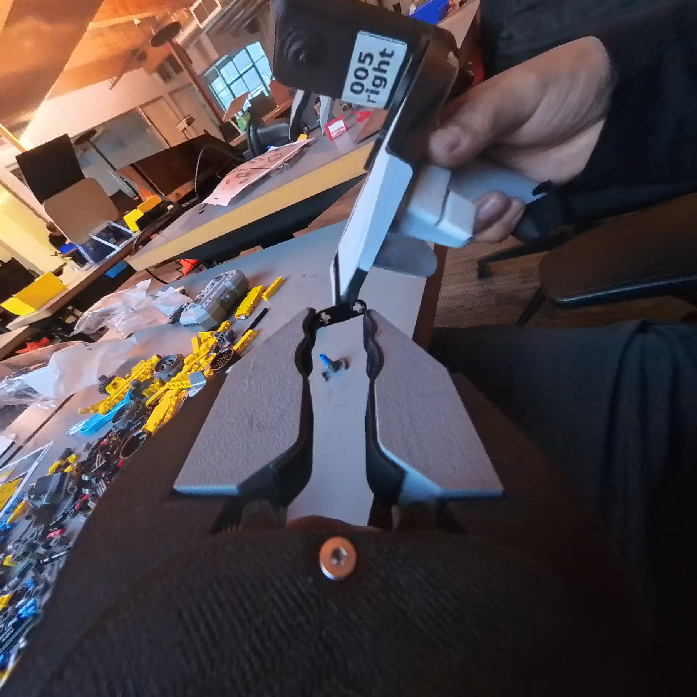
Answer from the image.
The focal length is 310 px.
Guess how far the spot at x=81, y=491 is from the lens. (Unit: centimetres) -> 29.1
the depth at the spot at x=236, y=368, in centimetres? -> 9.5
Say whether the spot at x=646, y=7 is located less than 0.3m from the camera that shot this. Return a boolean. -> false
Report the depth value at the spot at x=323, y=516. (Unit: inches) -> 6.6
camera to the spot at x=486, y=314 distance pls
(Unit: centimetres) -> 108.9
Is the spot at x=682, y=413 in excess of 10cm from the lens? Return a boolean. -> true
